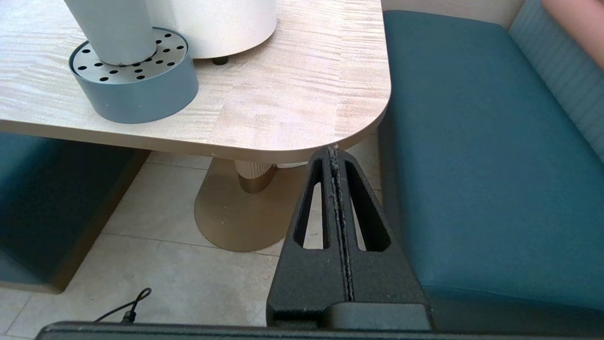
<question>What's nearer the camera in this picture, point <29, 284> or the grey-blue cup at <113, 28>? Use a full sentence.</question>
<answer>Of the two, point <29, 284> and the grey-blue cup at <113, 28>, the one nearest the camera is the grey-blue cup at <113, 28>.</answer>
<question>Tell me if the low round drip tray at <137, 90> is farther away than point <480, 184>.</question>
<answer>Nope</answer>
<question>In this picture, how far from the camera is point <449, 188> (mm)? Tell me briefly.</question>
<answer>The camera is separated from point <449, 188> by 651 mm.</answer>
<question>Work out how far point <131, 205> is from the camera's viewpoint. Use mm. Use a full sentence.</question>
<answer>From where the picture was taken, point <131, 205> is about 1083 mm away.</answer>
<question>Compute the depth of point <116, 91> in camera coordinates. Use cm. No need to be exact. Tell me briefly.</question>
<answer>From the lens, point <116, 91> is about 28 cm away.</answer>
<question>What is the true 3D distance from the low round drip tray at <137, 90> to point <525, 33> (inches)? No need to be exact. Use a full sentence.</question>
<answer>The distance from the low round drip tray at <137, 90> to point <525, 33> is 50 in.</answer>
